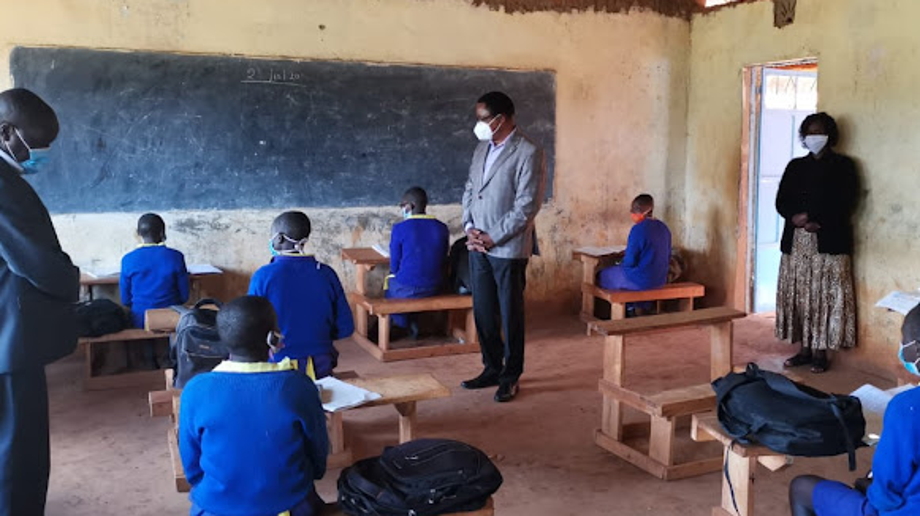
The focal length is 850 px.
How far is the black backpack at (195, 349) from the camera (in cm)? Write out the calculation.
Edges: (212, 299), (178, 389)
Physical span: about 38.0 cm
Span in pixels = sqrt((212 - 178)^2 + (389 - 299)^2) = 96 px
Distance from the camera = focal length * physical span / span in pixels = 850 * 38.0 / 96 = 336.5 cm
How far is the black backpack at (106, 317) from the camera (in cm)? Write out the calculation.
Edges: (75, 317), (129, 318)
Physical span: about 30.7 cm
Span in pixels = sqrt((129 - 75)^2 + (318 - 317)^2) = 54 px
Distance from the camera = focal length * physical span / span in pixels = 850 * 30.7 / 54 = 483.2 cm
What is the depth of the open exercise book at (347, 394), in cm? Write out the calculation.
Edges: (323, 409), (379, 393)
Physical span: about 21.3 cm
Span in pixels = sqrt((379 - 323)^2 + (409 - 393)^2) = 58 px
Distance from the camera = focal length * physical span / span in pixels = 850 * 21.3 / 58 = 312.2 cm
